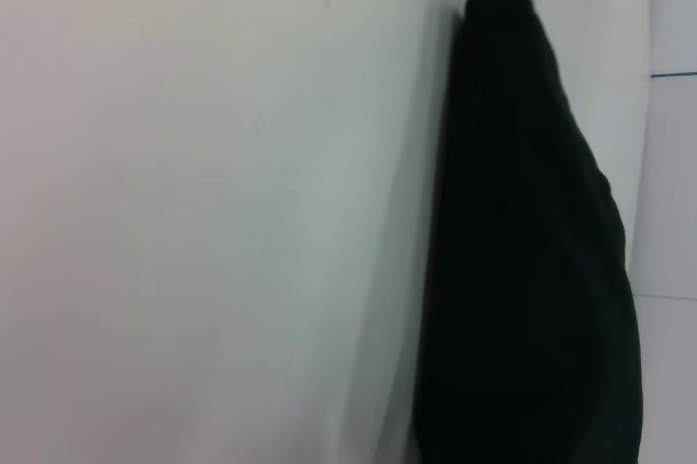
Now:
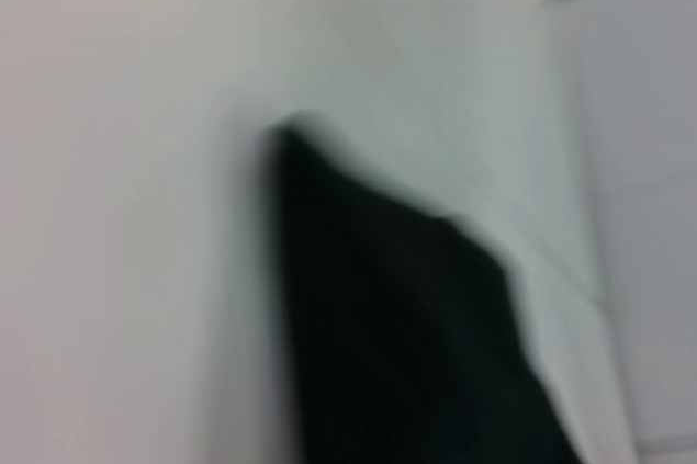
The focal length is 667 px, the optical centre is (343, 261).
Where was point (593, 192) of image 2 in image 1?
[658, 293]
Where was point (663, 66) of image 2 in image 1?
out of view
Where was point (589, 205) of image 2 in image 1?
[649, 305]
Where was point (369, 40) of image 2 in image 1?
out of view
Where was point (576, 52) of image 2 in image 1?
out of view
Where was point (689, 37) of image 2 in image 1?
out of view
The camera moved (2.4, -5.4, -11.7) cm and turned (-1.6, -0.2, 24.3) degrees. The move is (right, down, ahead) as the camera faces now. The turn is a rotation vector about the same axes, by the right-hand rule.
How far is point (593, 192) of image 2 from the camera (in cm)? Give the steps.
Match in image 1: (658, 293)
Lens distortion: small
With the camera's turn undone = (658, 293) rotated by (1.6, 0.2, -24.3) degrees = (643, 142)
Shift in x = 643 - 593 = 50 px
Pixels from centre = 643 - 343 = 300 px
Depth = (focal length * move right - pixels from centre * move ahead) / shift = (667 * 2.4 - 300 * (-11.7)) / 50 = (1600.8 - (-3510)) / 50 = 5110.8 / 50 = 102.2 cm
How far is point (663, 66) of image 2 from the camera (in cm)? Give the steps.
Match in image 1: out of view, so can't triangulate
Depth by eye ~ 101.0 cm
